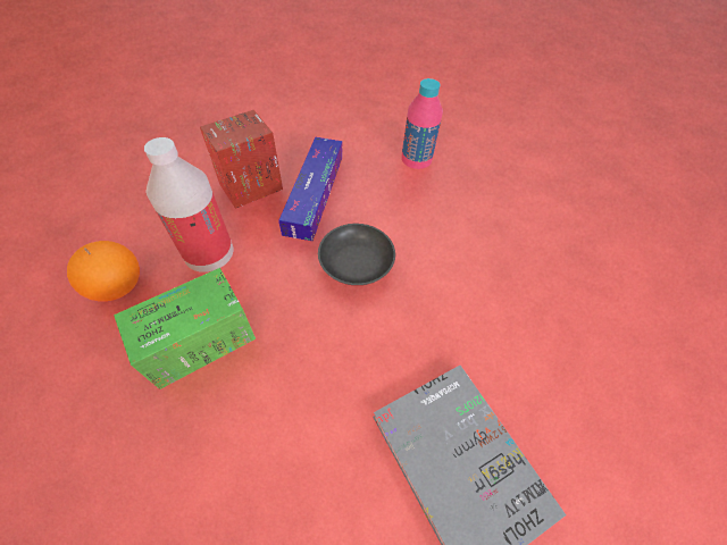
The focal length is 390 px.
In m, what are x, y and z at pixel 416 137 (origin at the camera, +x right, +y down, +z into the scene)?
(0.086, -0.219, 0.639)

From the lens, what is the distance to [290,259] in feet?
1.859

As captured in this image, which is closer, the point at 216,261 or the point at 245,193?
the point at 216,261

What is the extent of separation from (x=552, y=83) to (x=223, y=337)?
0.864 m

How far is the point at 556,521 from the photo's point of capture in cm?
37.7

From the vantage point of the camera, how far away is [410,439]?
0.415 m

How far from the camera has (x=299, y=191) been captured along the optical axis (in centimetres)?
59.7

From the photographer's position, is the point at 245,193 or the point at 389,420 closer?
the point at 389,420

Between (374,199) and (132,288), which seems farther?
(374,199)

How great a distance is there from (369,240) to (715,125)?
30.53 inches

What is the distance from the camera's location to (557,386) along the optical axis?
473mm

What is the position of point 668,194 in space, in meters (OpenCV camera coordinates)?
(0.522, -0.133, 0.674)

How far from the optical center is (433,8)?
106.2 cm

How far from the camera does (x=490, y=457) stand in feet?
1.339

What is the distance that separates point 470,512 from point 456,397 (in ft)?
0.362

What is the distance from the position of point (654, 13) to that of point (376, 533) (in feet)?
4.756

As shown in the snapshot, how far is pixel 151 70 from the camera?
0.837 meters
